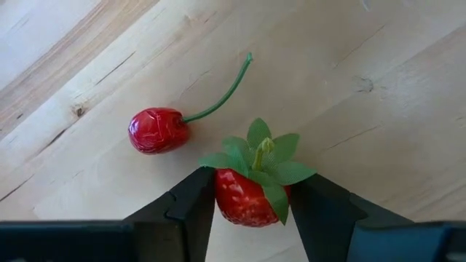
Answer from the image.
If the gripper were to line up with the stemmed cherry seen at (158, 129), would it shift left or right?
left

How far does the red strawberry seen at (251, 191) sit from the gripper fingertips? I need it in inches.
0.9 in

